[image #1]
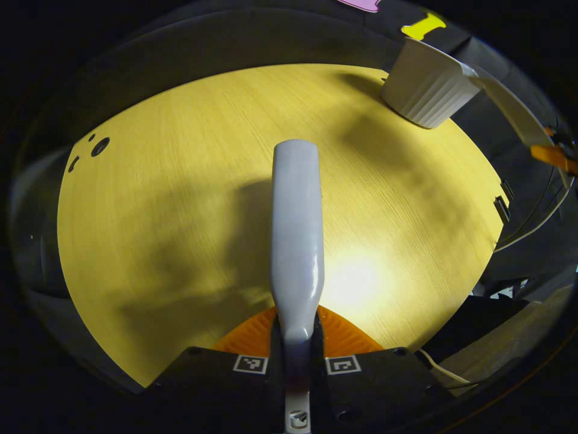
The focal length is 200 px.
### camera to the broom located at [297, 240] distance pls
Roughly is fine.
around 10 centimeters

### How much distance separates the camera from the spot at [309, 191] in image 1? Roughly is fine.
around 12 centimeters

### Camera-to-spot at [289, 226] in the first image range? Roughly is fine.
around 11 centimeters

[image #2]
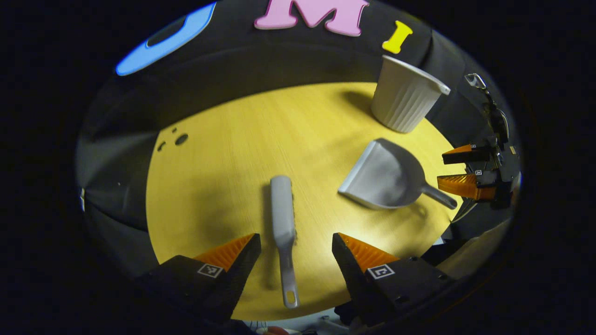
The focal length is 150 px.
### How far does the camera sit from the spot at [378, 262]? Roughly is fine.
around 7 centimeters

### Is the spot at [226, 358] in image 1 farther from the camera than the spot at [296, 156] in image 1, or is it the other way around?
the spot at [296, 156] in image 1

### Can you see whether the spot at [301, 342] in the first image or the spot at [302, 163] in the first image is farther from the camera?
the spot at [302, 163] in the first image

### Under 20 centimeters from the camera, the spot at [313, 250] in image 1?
yes

